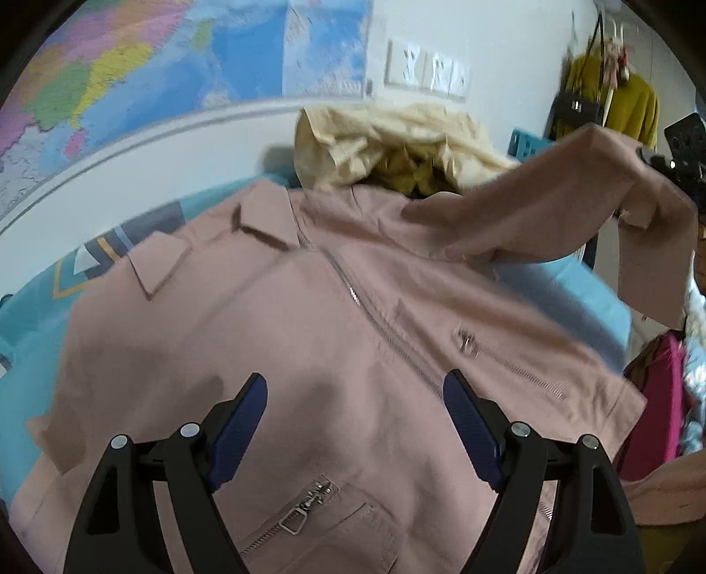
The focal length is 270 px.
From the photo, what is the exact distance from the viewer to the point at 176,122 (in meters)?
0.205

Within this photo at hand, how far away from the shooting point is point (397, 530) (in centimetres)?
11.8

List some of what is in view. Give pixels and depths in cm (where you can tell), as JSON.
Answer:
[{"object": "slanted zip", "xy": [375, 318], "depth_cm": 21.5}, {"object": "jacket", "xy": [274, 335], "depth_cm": 18.4}, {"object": "zipped pocket", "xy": [305, 517], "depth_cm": 12.3}, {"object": "sleeve", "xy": [551, 194]}, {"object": "blue bedspread", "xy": [587, 304], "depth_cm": 28.8}, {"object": "cream garment", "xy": [397, 132], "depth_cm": 25.9}]

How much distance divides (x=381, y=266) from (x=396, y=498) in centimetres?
18.9

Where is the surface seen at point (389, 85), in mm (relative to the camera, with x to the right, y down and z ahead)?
(57, -343, 320)

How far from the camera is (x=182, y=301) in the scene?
19.5 cm

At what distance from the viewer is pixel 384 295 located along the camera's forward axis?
23.0cm

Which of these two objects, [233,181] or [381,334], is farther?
[233,181]

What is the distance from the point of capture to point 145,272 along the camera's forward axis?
183 mm

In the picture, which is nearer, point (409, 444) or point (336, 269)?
point (409, 444)

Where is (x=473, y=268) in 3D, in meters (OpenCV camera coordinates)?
(0.125, -0.039, 0.262)

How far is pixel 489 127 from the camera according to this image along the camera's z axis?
1.668 feet

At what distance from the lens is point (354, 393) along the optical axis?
0.175 metres

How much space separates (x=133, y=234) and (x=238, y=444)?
1.016ft

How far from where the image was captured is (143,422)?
12.0 centimetres

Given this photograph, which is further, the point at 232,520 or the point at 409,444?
the point at 409,444

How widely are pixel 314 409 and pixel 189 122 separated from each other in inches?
12.67

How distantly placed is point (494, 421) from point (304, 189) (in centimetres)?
32.6
